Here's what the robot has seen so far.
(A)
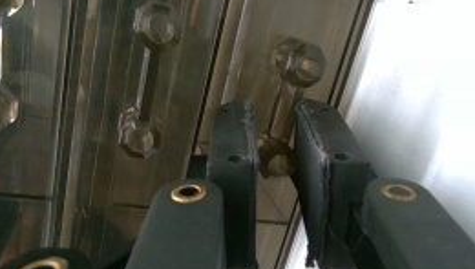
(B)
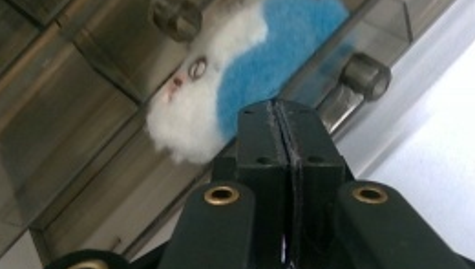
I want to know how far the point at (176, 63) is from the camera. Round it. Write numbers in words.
twelve centimetres
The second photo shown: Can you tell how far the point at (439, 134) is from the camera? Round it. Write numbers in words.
eleven centimetres
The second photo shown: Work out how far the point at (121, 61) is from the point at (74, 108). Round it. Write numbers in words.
two centimetres
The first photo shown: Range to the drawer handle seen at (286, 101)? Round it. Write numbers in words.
ten centimetres
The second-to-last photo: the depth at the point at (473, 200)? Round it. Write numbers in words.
seven centimetres
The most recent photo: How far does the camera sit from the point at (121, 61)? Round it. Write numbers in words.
eleven centimetres
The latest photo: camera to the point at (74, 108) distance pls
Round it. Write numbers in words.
eleven centimetres
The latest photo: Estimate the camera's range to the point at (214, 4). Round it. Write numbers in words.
eleven centimetres
